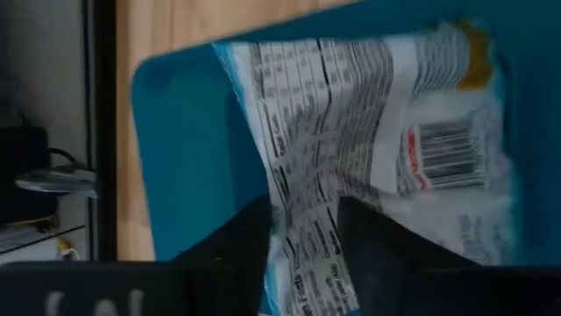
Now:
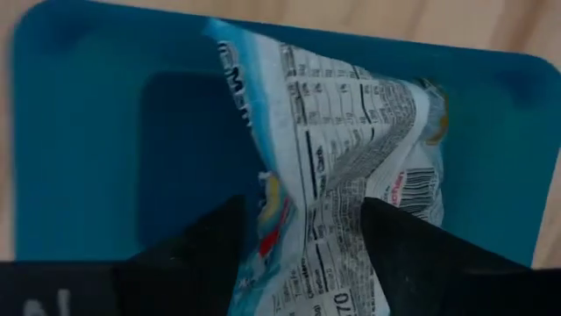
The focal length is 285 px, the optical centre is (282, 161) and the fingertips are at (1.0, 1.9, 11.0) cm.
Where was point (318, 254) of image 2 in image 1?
[330, 216]
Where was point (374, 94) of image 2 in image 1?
[338, 58]
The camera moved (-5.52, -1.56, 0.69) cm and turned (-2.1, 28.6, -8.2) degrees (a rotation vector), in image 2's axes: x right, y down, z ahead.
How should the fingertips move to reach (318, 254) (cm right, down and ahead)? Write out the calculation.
Match in image 1: (330, 216)
Lens distortion: small
Corrected for the turn = (330, 216) rotated by (2.1, -28.6, 8.2) degrees = (176, 203)
Parallax in x = 176 - 318 = -142 px
Pixels from centre = 176 - 282 = -106 px
Depth = (focal length * move right - pixels from centre * move ahead) / parallax = (285 * (-5.52) - (-106) * 0.69) / (-142) = (-1573.2 - (-73.14)) / (-142) = -1500.06 / (-142) = 10.6 cm
Right of the camera = (x - centre x) * depth / focal length = (318 - 282) * 10.6 / 285 = 1.3 cm
Down from the camera = (y - centre y) * depth / focal length = (254 - 161) * 10.6 / 285 = 3.5 cm
Offset = (right, down, depth) - fingertips = (1.3, 3.5, 10.6) - (1.0, 1.9, 11.0) = (0.3, 1.6, -0.4) cm
Would the fingertips close on that exact spot? maybe
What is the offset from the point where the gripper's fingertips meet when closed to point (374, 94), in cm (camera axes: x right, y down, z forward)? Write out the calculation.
Match in image 1: (338, 58)
Lens distortion: small
Corrected for the turn = (338, 58) rotated by (2.1, -28.6, 8.2) degrees = (208, 43)
Parallax in x = 208 - 374 = -166 px
Pixels from centre = 208 - 282 = -74 px
Depth = (focal length * move right - pixels from centre * move ahead) / parallax = (285 * (-5.52) - (-74) * 0.69) / (-166) = (-1573.2 - (-51.06)) / (-166) = -1522.14 / (-166) = 9.2 cm
Right of the camera = (x - centre x) * depth / focal length = (374 - 282) * 9.2 / 285 = 3.0 cm
Down from the camera = (y - centre y) * depth / focal length = (94 - 161) * 9.2 / 285 = -2.2 cm
Offset = (right, down, depth) - fingertips = (3.0, -2.2, 9.2) - (1.0, 1.9, 11.0) = (2.0, -4.1, -1.8) cm
Would the fingertips close on that exact spot? no
